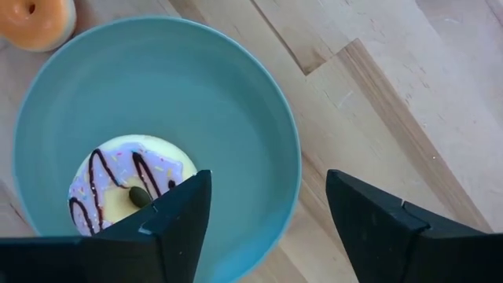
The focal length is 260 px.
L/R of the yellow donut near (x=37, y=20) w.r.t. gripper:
left
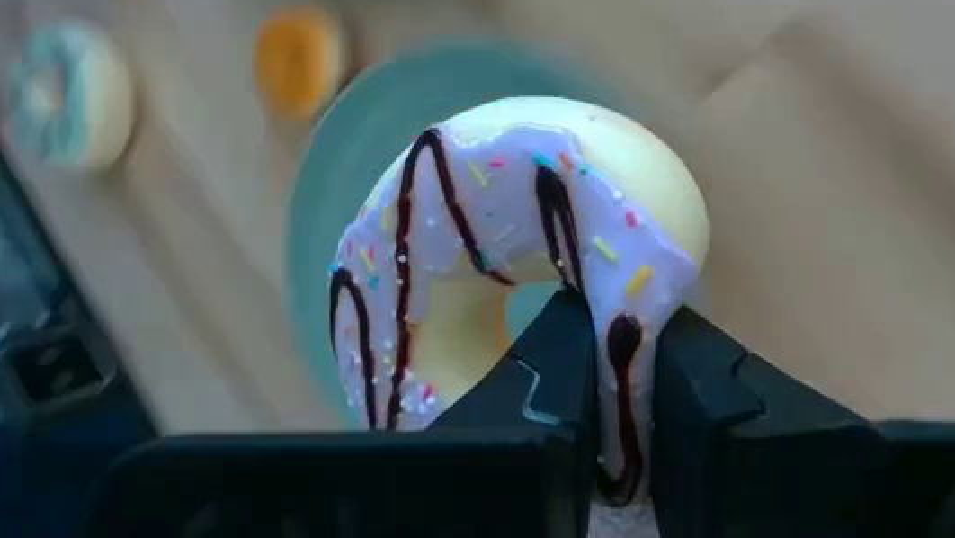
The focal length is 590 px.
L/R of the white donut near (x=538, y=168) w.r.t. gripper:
left
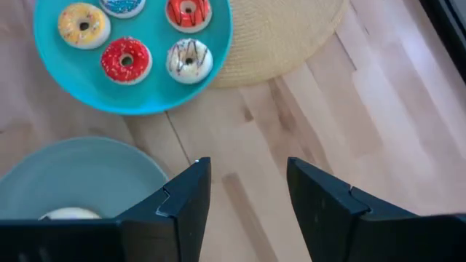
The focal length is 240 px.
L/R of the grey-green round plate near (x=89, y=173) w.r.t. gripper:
left
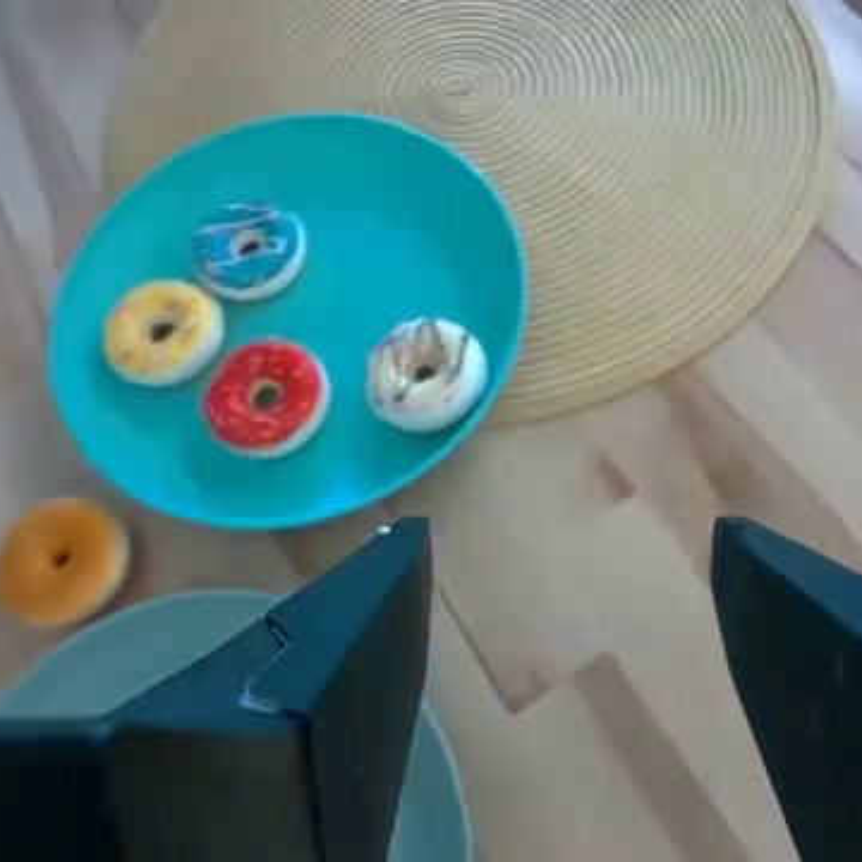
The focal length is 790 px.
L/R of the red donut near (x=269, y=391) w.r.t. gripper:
left
